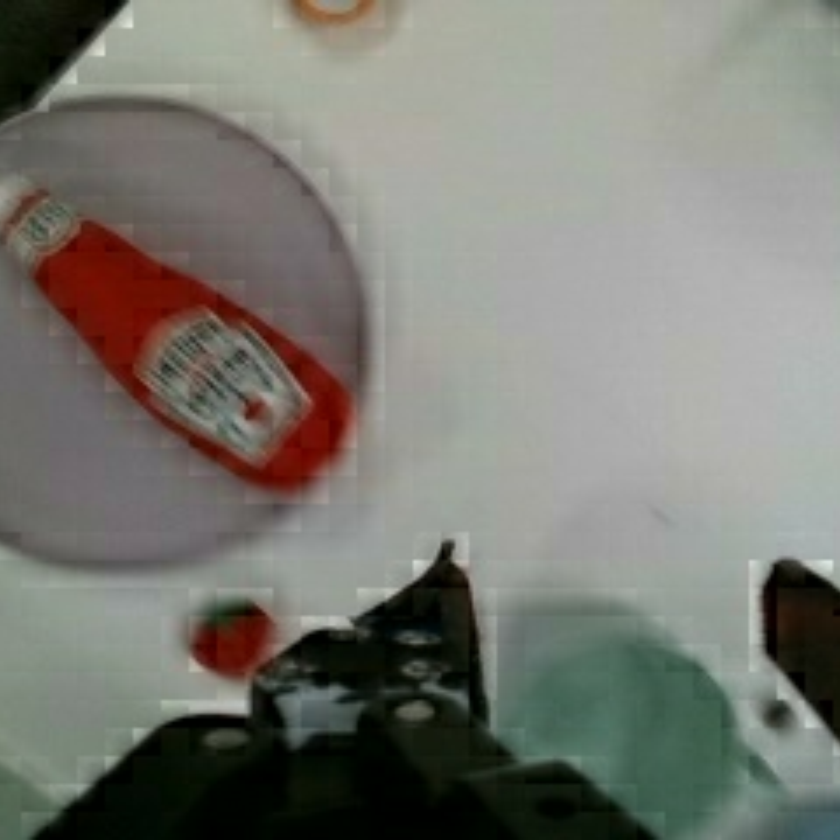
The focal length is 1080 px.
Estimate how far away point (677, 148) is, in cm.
58.2
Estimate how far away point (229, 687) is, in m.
0.58
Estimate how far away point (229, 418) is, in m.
0.54
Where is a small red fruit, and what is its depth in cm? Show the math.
Position in the image: (232, 635)
Edge pixels: (190, 638), (274, 638)
Span in pixels = 274 - 190 = 84 px
Physical span ≈ 4.5 cm
Distance from the camera = focal length · physical span / span in pixels = 1080 · 4.5 / 84 = 57.9 cm
